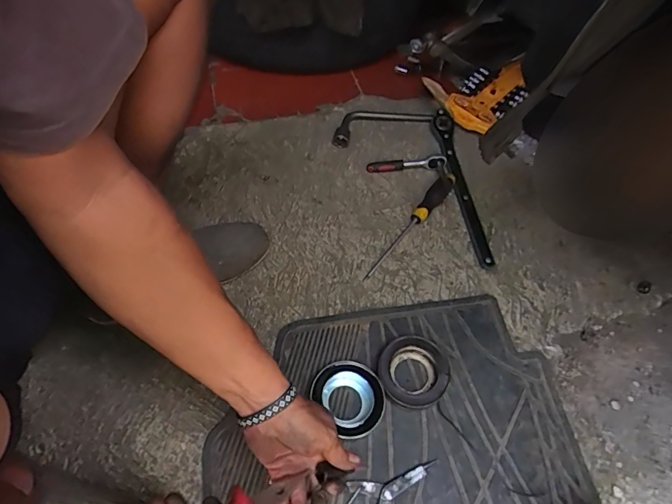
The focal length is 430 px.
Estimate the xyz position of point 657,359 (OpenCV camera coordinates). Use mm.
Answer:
(471, 158, 627)

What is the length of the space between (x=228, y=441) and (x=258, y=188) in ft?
1.377

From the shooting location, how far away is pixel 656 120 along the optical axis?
0.626 meters

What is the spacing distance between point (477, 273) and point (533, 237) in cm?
12.3

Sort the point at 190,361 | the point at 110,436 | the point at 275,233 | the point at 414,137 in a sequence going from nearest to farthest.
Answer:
the point at 190,361 → the point at 110,436 → the point at 275,233 → the point at 414,137

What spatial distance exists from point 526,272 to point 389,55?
556 millimetres

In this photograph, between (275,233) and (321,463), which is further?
(275,233)

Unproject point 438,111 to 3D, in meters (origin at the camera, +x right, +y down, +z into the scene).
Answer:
(0.201, -0.275, 0.839)

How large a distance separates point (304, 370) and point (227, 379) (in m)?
0.201

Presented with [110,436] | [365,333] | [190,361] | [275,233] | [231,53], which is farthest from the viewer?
[231,53]

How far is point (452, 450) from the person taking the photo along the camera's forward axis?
541 mm

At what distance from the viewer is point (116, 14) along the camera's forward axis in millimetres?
279

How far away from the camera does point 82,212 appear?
1.005 ft

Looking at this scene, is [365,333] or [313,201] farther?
[313,201]

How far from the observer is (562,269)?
0.690 m

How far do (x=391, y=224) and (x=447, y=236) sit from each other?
9.6 cm

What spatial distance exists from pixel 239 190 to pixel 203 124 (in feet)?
0.645

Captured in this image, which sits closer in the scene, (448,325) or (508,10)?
(448,325)

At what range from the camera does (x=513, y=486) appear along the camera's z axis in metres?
0.522

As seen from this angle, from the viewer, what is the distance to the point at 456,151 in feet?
2.685

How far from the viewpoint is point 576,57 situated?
441 mm

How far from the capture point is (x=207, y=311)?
0.363 meters

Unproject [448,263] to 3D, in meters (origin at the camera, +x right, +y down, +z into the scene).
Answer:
(0.184, 0.019, 0.697)
